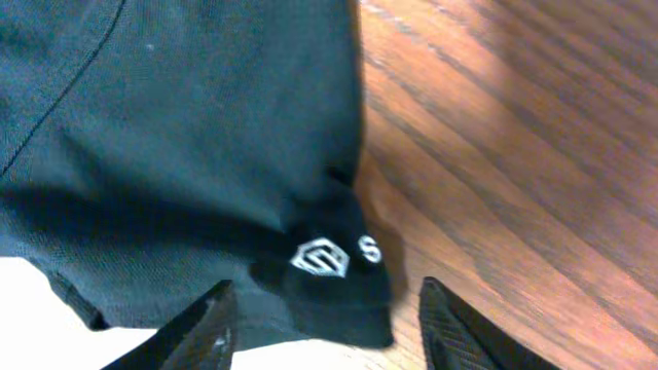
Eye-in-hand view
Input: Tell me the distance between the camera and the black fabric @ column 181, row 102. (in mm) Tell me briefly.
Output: Looks like 122 mm.
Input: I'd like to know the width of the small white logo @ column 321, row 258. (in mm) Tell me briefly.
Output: Close to 13 mm.
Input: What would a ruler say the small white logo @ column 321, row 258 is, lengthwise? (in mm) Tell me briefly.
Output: Looks like 19 mm.
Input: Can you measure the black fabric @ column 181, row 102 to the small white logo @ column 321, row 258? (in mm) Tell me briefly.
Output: Straight line: 76 mm.
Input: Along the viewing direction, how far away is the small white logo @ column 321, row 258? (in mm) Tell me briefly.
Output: I'd estimate 116 mm.
